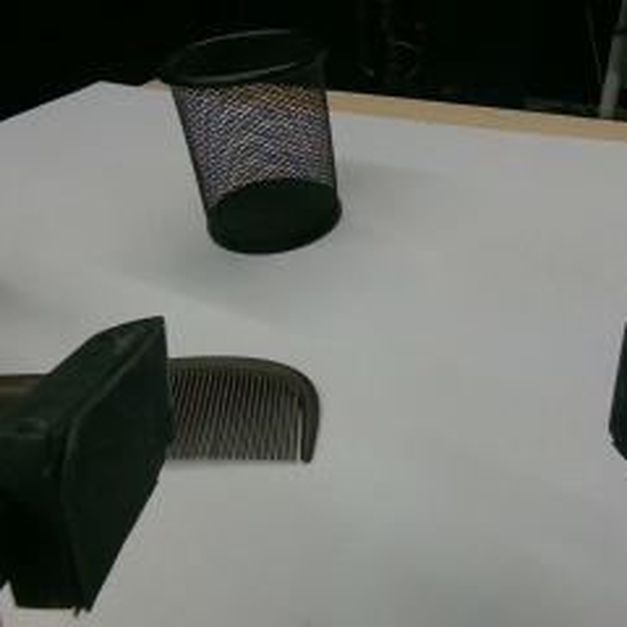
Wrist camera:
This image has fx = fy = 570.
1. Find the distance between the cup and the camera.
25.8 cm
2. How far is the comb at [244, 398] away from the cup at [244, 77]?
14.5 cm
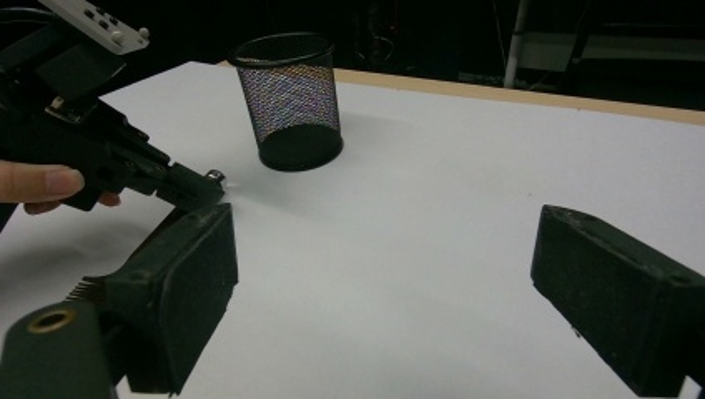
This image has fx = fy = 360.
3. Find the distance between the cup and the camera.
26.5 cm
